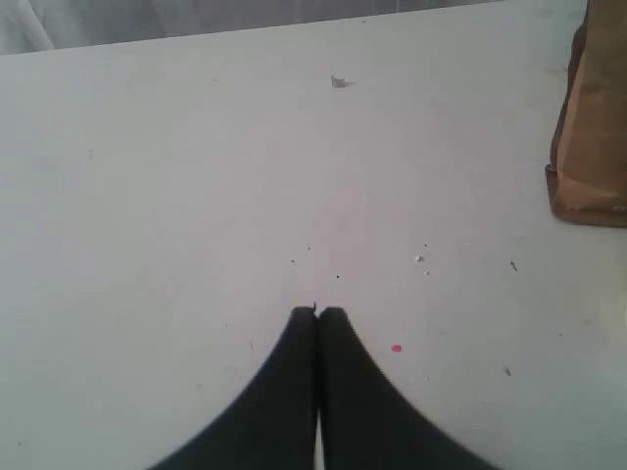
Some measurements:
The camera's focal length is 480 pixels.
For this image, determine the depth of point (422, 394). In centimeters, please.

About 26.7 centimeters

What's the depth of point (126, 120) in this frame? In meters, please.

About 0.549 meters

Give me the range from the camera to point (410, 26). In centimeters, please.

About 66.7 centimeters

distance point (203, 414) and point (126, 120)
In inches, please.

About 15.0 inches

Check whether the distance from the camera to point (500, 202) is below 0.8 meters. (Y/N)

Y

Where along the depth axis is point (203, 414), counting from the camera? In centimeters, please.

About 27.3 centimeters

